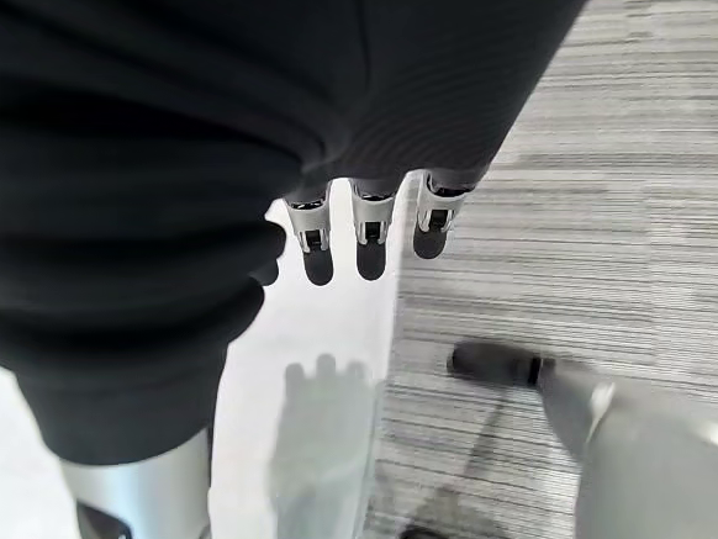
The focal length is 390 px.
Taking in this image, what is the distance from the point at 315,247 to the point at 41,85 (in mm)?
140

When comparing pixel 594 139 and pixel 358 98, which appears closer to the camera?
pixel 358 98

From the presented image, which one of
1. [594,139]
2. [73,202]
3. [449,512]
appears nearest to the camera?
[73,202]

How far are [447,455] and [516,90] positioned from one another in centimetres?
59.2

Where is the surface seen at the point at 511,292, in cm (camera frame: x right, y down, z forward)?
(24.3, 3.9, 63.9)

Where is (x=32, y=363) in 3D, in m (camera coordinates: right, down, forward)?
(-0.052, 0.015, 0.059)

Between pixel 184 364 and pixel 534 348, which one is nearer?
pixel 184 364

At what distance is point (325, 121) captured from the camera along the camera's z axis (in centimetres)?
6.9

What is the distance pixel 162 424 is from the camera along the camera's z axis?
0.214 ft

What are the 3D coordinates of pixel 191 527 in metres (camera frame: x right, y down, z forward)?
(-0.037, 0.058, 0.081)

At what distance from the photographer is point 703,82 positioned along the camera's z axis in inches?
29.89

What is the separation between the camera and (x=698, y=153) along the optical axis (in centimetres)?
70.4

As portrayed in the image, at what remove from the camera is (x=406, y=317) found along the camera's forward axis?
639 millimetres

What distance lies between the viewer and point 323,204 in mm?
152

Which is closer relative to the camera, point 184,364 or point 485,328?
point 184,364

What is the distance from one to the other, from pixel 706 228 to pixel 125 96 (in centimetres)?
83.7

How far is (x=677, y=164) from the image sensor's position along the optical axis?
0.70 meters

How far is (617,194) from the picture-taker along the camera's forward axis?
68.7cm

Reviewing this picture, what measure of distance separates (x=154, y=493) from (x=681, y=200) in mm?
839

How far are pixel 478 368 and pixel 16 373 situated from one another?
61.1cm

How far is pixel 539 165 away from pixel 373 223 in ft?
2.12

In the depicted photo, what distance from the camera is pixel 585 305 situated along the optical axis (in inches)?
24.51

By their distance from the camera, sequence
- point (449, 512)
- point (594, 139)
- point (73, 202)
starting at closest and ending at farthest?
point (73, 202)
point (449, 512)
point (594, 139)
